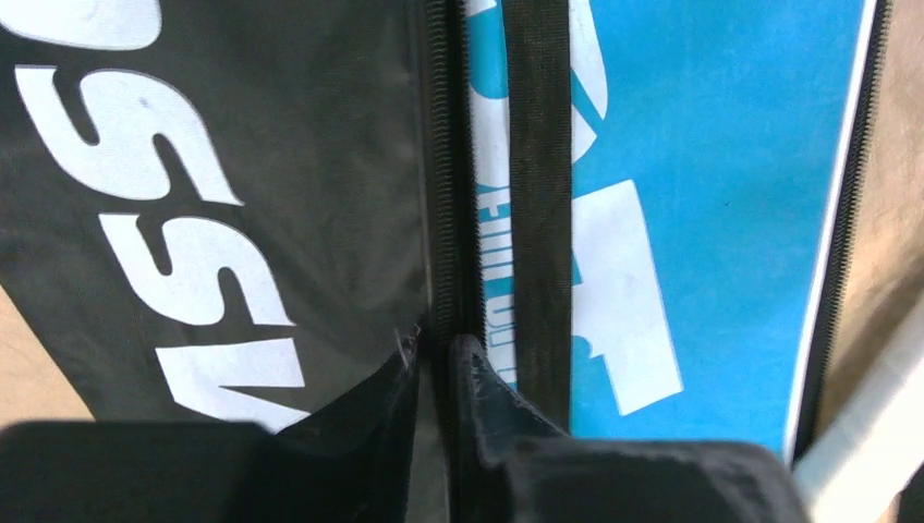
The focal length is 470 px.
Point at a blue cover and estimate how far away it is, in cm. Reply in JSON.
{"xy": [710, 81], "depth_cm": 13.9}
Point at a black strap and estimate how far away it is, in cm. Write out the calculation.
Location: (547, 120)
Opposite edges: (512, 215), (570, 213)
Size in the image = sqrt((570 - 512)^2 + (215 - 213)^2) = 58 px
Physical size: about 1.9 cm
Depth = focal length * physical size / size in the image = 470 * 1.9 / 58 = 15.4 cm
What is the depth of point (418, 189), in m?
0.146
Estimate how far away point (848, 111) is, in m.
0.141
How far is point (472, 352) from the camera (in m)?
0.126
